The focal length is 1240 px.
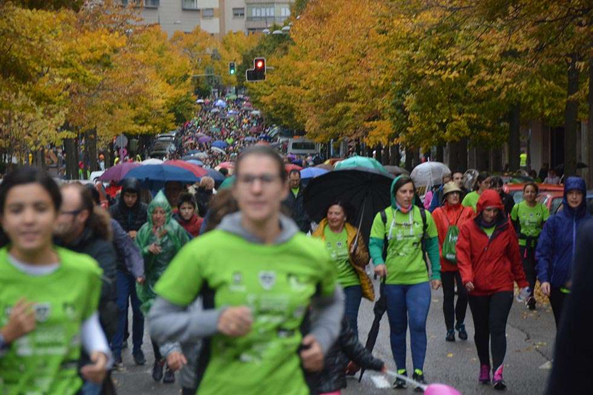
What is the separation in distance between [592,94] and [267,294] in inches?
683

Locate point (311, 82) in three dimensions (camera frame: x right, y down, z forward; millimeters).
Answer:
(627, -4873, 52375)

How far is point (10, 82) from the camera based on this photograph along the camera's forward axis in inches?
888

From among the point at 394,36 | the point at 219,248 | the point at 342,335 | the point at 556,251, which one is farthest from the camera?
the point at 394,36

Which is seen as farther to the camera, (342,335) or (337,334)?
(342,335)

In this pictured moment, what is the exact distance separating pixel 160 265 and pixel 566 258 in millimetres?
3532

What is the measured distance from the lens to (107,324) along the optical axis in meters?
6.24

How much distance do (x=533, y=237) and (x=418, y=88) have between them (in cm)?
1627

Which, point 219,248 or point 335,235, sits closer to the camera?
point 219,248

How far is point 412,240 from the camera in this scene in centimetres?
1054

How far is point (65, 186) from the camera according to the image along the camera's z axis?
7.10 m

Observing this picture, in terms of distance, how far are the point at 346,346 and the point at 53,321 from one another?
2.85 metres

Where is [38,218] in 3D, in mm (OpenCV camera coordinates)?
(-908, 73, 4359)

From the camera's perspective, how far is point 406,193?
10.5 m

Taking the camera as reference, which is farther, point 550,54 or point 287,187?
point 550,54

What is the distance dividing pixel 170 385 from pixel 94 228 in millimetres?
4192

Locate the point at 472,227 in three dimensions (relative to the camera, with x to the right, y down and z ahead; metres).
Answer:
(1.52, 0.26, 10.65)

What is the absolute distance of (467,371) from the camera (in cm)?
1145

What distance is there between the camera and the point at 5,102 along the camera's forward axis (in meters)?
23.9

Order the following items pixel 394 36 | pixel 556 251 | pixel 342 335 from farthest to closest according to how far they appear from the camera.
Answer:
pixel 394 36 > pixel 556 251 > pixel 342 335

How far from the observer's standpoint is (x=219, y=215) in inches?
277

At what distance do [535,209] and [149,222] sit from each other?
648 centimetres

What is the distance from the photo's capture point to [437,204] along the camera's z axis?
18531mm
